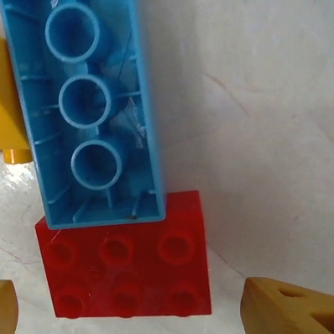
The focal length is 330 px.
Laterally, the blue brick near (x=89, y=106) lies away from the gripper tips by 11 millimeters to the left.
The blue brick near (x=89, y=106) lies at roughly 90 millimeters from the camera.
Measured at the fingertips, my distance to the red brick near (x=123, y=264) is 11 millimeters.
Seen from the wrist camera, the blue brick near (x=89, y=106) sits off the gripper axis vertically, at 49 millimeters up.
